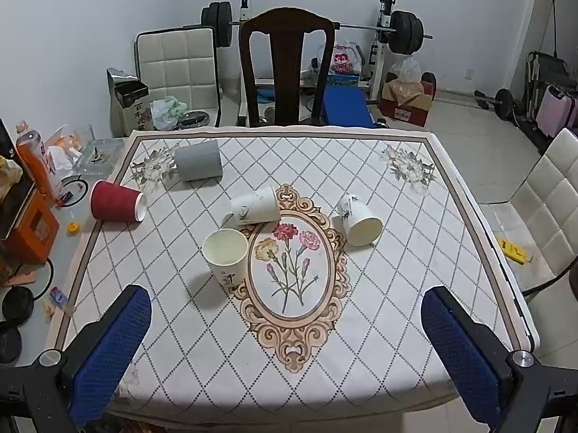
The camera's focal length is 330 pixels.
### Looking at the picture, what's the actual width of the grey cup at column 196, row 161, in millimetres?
105

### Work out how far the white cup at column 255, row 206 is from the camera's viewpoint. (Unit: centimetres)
63.1

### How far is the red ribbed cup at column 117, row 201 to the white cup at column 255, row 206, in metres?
0.290

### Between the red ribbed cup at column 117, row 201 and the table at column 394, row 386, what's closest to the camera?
table

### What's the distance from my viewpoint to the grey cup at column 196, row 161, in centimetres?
70.9

